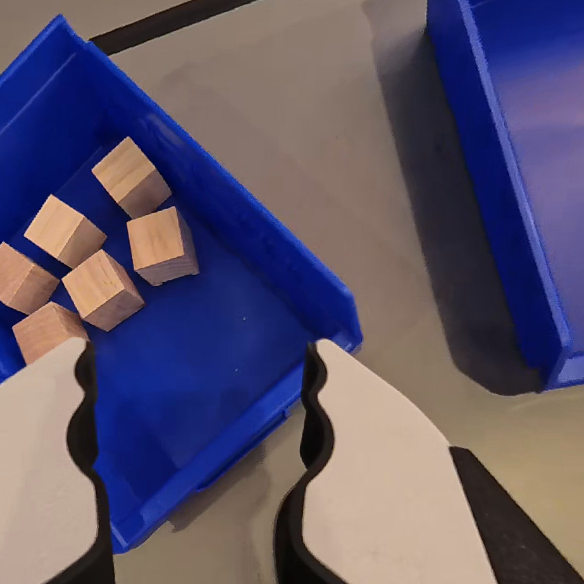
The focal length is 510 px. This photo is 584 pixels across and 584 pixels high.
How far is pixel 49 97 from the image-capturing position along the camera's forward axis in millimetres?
381

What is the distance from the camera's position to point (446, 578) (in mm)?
68

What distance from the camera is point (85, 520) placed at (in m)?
0.067

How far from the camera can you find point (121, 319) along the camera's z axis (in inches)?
15.14

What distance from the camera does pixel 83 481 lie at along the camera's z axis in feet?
0.242

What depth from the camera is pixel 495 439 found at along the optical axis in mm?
339
